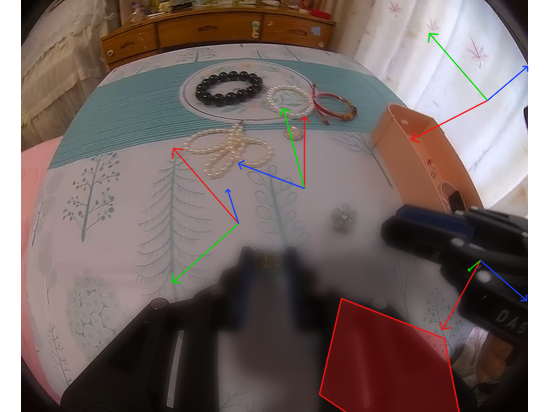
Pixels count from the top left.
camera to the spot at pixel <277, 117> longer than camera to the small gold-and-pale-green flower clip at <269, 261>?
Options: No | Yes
Yes
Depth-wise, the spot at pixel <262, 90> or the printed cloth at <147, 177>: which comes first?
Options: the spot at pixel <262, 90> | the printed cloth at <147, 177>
the printed cloth at <147, 177>
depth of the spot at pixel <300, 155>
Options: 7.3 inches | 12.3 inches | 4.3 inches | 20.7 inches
7.3 inches
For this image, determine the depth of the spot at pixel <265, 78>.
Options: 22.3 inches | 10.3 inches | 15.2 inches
10.3 inches
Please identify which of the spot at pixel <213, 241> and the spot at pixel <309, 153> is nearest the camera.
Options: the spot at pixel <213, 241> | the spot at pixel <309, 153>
the spot at pixel <213, 241>
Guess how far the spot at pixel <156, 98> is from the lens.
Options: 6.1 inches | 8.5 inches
8.5 inches
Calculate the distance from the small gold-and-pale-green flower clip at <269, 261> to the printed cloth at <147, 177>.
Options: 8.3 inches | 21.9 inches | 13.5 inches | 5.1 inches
5.1 inches
